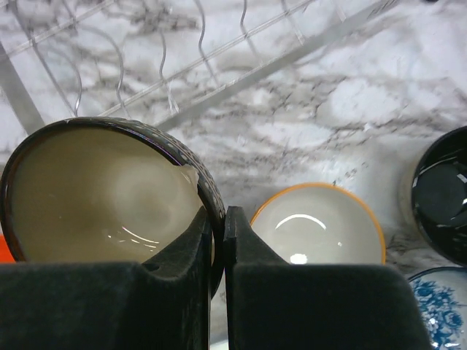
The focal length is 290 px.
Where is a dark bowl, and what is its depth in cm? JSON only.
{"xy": [438, 196], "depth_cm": 26.5}
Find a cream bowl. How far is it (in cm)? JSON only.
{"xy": [314, 222], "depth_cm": 27.4}
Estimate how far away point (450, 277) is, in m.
0.249
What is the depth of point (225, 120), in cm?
27.8
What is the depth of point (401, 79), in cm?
27.7
